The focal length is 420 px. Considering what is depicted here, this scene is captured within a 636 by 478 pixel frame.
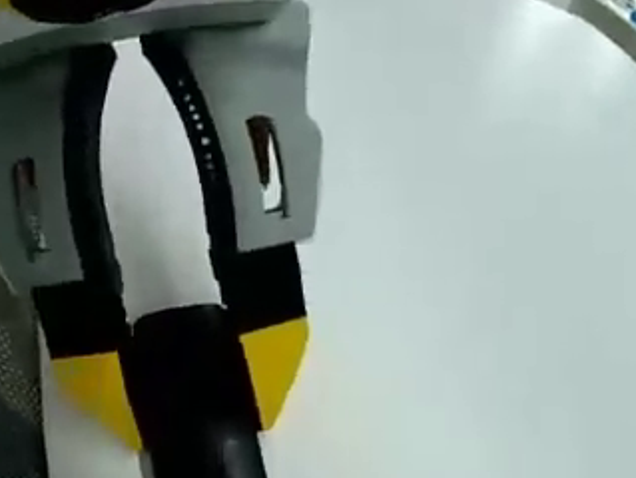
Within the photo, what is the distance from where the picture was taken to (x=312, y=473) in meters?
0.137

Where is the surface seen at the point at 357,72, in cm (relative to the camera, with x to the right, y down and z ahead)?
(3.6, -13.3, 31.8)

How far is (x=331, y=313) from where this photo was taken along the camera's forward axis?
0.591 ft

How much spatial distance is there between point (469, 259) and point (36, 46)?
0.680ft

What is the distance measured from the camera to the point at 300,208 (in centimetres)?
12.0

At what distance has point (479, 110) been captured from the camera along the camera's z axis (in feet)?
1.051

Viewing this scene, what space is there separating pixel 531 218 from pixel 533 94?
206 millimetres

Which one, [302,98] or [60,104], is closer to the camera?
[60,104]

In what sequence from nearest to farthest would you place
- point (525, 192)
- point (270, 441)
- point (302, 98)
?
point (302, 98) < point (270, 441) < point (525, 192)

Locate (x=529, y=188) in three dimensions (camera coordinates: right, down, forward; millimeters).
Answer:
(149, -41, 269)

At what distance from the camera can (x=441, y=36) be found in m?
0.416

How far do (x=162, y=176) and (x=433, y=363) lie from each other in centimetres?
16.5

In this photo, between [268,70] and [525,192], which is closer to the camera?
[268,70]

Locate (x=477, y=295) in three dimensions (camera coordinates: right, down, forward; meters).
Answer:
(0.081, 0.025, 0.202)

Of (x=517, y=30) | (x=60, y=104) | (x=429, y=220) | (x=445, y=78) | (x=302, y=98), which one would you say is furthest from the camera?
(x=517, y=30)

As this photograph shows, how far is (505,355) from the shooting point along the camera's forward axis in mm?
184

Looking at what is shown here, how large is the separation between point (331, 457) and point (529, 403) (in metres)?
0.100

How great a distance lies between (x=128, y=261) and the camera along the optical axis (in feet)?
0.584

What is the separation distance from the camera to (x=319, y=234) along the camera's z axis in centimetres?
20.6

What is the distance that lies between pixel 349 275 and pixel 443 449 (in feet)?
0.287

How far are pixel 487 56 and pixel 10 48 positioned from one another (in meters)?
0.458

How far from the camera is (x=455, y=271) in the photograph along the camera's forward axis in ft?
0.683

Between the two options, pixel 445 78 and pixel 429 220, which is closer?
pixel 429 220
